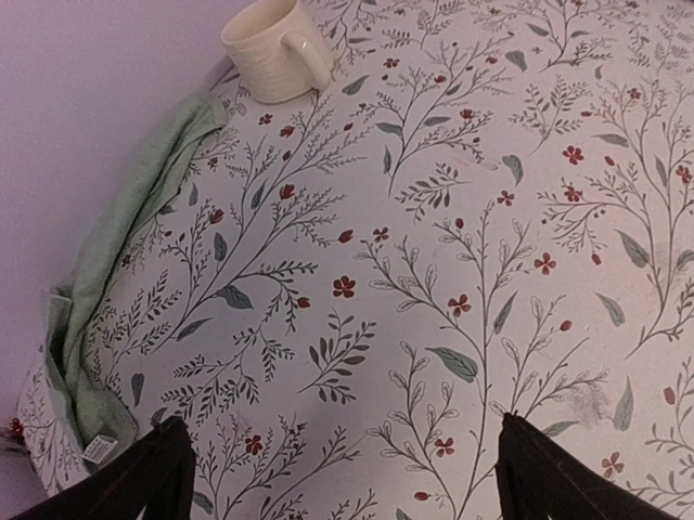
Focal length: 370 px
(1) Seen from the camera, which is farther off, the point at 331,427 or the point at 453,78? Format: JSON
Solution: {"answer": "point at 453,78"}
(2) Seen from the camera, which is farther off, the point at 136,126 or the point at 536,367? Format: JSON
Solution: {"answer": "point at 136,126"}
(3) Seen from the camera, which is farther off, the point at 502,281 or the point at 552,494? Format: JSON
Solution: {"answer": "point at 502,281"}
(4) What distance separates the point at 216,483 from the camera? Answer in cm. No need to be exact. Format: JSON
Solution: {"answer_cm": 22}
